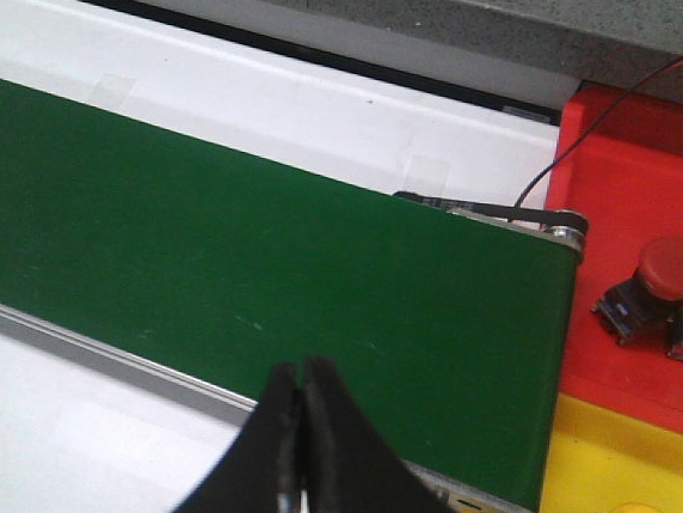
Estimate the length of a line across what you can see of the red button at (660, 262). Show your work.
Physical span ≈ 3.5 cm
Endpoints: (660, 238), (660, 298)
Span in pixels = 298 − 238 = 60 px
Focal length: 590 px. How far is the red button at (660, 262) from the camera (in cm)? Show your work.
Depth = focal length × physical span ÷ span in pixels = 590 × 3.5 ÷ 60 = 34.4 cm
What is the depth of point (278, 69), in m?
0.518
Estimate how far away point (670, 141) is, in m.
0.454
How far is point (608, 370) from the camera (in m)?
0.376
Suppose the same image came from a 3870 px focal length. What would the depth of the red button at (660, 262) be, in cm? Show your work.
Depth = focal length × physical span ÷ span in pixels = 3870 × 3.5 ÷ 60 = 225.8 cm
